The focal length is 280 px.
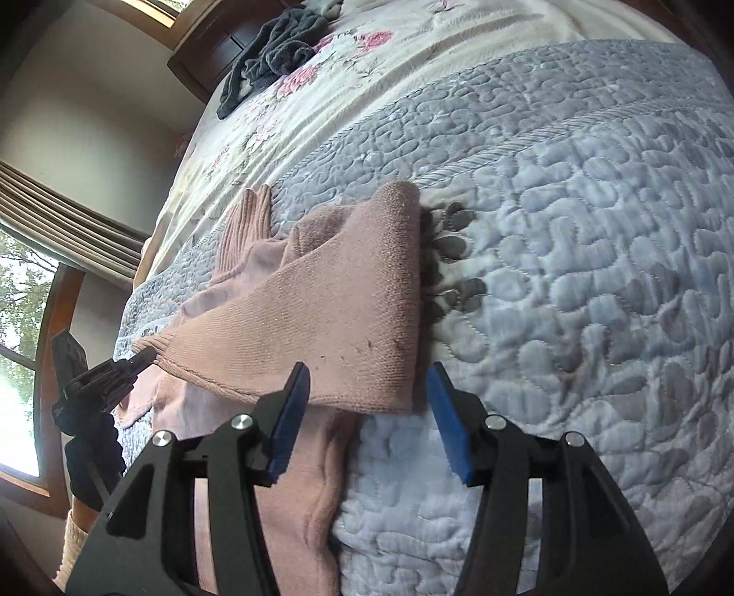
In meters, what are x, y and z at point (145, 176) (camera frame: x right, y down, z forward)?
(-1.432, -0.802, 1.249)

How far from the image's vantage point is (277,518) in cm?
16.9

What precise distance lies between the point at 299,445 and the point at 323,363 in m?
0.07

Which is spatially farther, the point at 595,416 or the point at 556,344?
the point at 556,344

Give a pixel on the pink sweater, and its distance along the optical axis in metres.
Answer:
(349, 312), 0.181 metres

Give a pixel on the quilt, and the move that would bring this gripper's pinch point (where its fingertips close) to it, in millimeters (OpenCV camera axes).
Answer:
[574, 229], offset (114, -77, -5)

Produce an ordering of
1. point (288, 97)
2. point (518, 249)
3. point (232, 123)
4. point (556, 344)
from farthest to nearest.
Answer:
point (232, 123), point (288, 97), point (518, 249), point (556, 344)

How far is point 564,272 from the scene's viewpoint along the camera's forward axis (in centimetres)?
12.2

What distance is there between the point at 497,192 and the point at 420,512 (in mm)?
200

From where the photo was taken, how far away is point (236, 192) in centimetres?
50.1

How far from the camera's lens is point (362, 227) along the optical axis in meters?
0.20

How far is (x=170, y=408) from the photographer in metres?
0.36

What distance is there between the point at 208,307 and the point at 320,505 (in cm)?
35.3

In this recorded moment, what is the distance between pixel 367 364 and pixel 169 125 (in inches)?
89.08

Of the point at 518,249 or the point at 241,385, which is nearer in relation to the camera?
the point at 518,249

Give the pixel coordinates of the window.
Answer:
(19,349)

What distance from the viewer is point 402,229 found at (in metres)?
0.17

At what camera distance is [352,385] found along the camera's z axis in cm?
15.6

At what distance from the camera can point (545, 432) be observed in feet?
0.34

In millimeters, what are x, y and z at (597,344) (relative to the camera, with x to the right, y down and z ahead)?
(110, 21, 101)
